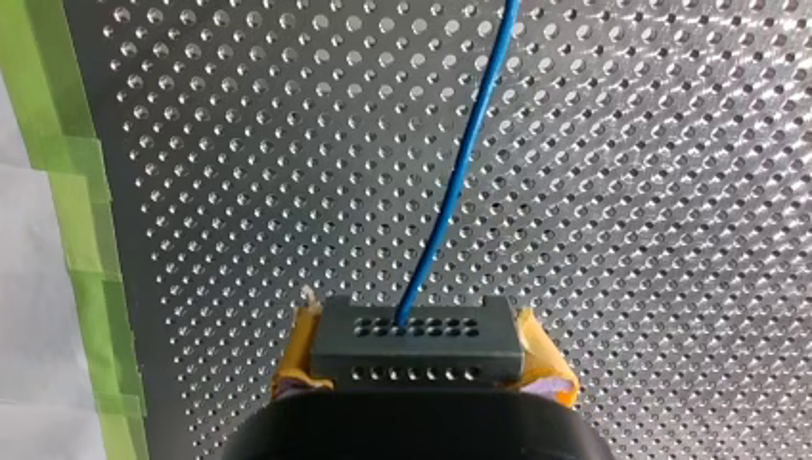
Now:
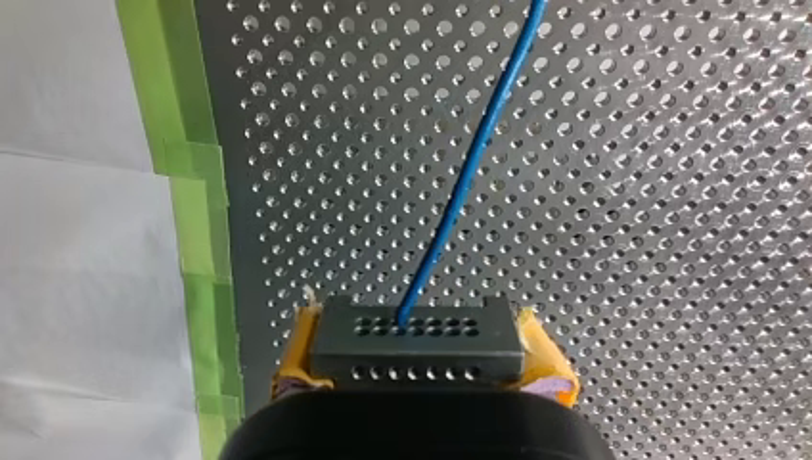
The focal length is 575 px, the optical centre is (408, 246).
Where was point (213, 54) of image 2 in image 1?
[84, 45]
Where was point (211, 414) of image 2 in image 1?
[113, 414]
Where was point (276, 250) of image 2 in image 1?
[165, 245]
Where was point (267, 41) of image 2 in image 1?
[140, 34]
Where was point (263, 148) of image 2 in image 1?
[143, 142]
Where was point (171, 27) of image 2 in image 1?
[39, 17]
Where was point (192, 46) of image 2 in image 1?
[62, 37]
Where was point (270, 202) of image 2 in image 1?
[155, 196]
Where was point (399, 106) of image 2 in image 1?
[281, 100]
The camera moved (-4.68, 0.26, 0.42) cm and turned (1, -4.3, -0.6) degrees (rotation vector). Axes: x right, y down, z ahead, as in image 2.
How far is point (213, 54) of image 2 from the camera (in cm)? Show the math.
Match in image 1: (84, 45)
Lens distortion: small
With the camera's turn undone = (84, 45) rotated by (-1, 4.3, 0.6) degrees = (142, 61)
Shift in x = 142 - 213 = -71 px
Pixels from centre = 142 - 408 = -266 px
Depth = (focal length · move right - pixels from centre · move ahead) / shift = (575 · (-4.68) - (-266) · 0.42) / (-71) = (-2691 - (-111.72)) / (-71) = -2579.28 / (-71) = 36.3 cm
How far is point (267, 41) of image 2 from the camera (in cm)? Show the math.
Match in image 1: (140, 34)
Lens distortion: small
With the camera's turn undone = (140, 34) rotated by (-1, 4.3, 0.6) degrees = (194, 49)
Shift in x = 194 - 267 = -73 px
Pixels from centre = 194 - 408 = -214 px
Depth = (focal length · move right - pixels from centre · move ahead) / shift = (575 · (-4.68) - (-214) · 0.42) / (-73) = (-2691 - (-89.88)) / (-73) = -2601.12 / (-73) = 35.6 cm
